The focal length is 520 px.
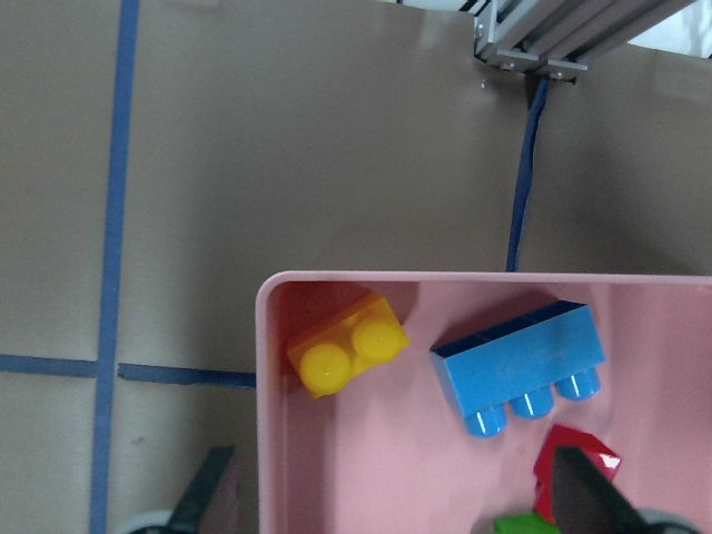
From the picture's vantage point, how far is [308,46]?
0.310 metres

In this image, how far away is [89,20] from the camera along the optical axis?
295 millimetres

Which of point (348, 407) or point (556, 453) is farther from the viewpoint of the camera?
point (348, 407)

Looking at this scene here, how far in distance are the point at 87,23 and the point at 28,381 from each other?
211 millimetres

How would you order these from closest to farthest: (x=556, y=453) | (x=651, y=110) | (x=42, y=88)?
(x=556, y=453) < (x=42, y=88) < (x=651, y=110)

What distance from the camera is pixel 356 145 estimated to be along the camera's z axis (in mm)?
318

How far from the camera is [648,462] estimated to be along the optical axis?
13.89 inches

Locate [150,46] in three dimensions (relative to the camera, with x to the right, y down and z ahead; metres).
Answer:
(-0.121, -0.130, 0.300)

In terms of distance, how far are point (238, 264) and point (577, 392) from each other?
8.67 inches

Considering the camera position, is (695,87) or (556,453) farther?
(695,87)

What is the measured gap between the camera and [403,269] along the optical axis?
12.87 inches

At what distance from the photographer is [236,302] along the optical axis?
315mm

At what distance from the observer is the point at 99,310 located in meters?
0.306

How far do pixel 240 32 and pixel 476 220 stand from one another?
7.22 inches

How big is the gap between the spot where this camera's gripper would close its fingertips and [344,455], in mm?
177

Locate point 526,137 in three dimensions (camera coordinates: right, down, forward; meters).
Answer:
(0.107, -0.084, 0.330)

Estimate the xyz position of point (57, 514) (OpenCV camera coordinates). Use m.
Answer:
(-0.183, 0.149, 0.311)

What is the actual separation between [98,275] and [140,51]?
0.436 feet

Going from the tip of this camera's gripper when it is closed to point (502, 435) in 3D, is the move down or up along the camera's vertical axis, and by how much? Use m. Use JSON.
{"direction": "down", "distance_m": 0.052}

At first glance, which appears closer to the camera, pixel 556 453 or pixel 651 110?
pixel 556 453

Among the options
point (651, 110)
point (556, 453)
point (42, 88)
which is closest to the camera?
point (556, 453)

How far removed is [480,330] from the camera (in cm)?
33.0

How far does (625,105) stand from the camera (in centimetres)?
33.7

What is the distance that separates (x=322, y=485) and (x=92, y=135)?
0.252 metres

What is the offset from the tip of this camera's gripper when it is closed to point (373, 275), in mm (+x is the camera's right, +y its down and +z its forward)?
(-6, -55, 59)

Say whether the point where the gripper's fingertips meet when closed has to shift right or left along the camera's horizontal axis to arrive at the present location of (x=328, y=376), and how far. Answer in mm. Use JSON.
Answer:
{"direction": "left", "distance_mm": 28}
